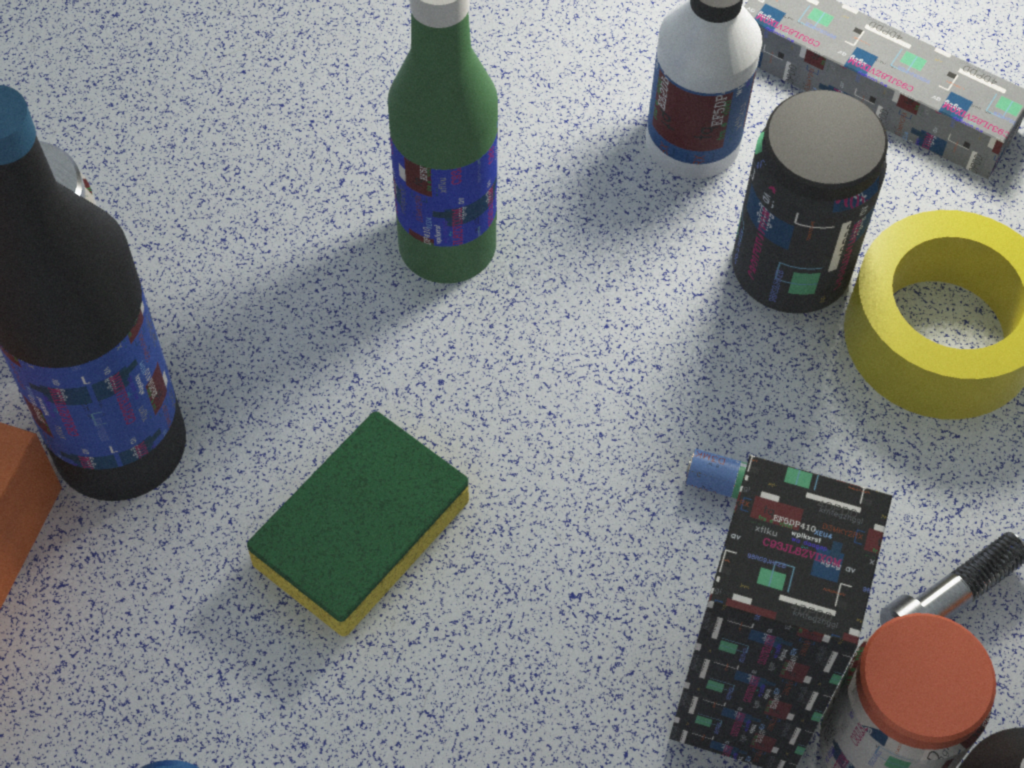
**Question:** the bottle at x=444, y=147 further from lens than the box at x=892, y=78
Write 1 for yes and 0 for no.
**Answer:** 0

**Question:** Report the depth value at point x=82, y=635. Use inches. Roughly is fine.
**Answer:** It's 38 inches away.

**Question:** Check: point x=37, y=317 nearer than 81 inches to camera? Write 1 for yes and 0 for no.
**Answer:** 1

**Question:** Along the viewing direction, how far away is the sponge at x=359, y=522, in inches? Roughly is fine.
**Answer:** 38 inches, roughly.

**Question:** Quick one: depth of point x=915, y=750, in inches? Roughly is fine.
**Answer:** Around 33 inches.

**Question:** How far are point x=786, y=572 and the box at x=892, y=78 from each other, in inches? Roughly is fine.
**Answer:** approx 17 inches

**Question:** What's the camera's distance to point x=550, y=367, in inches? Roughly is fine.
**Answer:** Depth: 41 inches.

